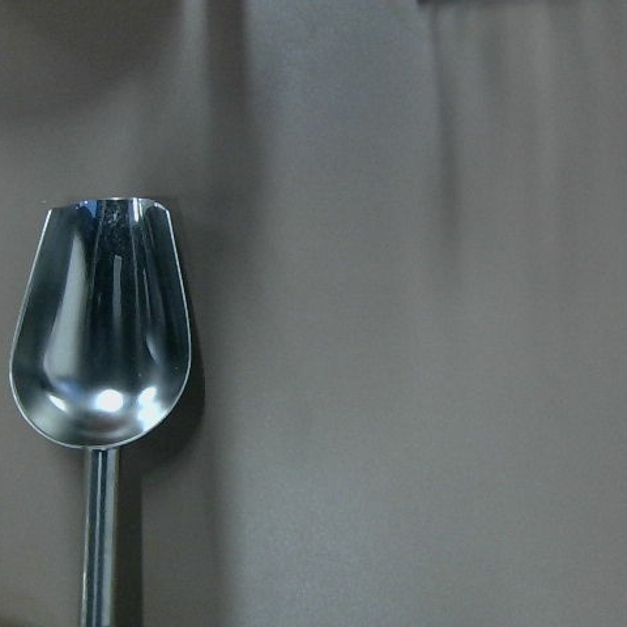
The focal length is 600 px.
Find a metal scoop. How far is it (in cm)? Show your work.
Position in the image: (101, 328)
Endpoints: (22, 412), (166, 412)
Size in pixels = 166 - 22 = 144 px
True size ~ 7.2 cm
Depth = focal length * true size / size in pixels = 600 * 7.2 / 144 = 30.0 cm
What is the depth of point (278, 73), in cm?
36.6
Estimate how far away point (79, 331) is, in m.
0.325
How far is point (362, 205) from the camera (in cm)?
36.4
